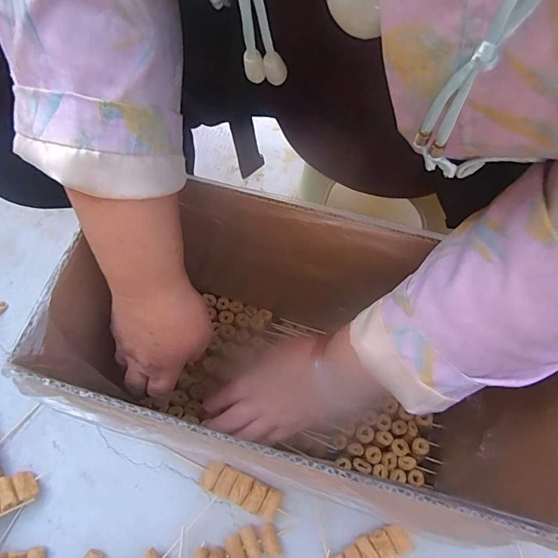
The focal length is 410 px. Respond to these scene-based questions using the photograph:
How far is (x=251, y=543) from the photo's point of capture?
1.613 ft

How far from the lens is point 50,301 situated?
291 millimetres

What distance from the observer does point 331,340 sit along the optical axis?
0.380 meters

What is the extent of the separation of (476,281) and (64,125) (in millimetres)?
245

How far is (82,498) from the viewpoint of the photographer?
1.744ft

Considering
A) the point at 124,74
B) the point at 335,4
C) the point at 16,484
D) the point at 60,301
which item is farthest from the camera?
the point at 16,484

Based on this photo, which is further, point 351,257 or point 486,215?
point 351,257

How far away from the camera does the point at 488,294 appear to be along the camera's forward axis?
22.4 cm

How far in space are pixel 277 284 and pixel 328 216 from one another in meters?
0.164

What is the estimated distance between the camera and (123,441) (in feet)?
1.836

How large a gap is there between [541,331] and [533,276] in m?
0.033

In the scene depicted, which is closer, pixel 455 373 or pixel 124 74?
pixel 124 74

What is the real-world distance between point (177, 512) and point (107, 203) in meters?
0.430

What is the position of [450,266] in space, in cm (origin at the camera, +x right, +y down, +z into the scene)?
(10.9, -0.7, 25.6)

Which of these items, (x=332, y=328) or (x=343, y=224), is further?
(x=332, y=328)

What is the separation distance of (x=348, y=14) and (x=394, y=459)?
17.41 inches

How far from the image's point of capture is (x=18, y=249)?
70.2 cm

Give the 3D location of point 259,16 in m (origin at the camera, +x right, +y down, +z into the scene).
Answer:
(-0.008, -0.124, 0.202)

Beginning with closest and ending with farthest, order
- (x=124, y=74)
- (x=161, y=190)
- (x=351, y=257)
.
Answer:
(x=124, y=74) → (x=161, y=190) → (x=351, y=257)

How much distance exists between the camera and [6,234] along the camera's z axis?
716 millimetres

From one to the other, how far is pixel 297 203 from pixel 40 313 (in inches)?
7.96

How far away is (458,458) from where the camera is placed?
0.427 m

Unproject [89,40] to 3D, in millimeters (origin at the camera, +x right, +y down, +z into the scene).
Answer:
(-95, -120, 219)
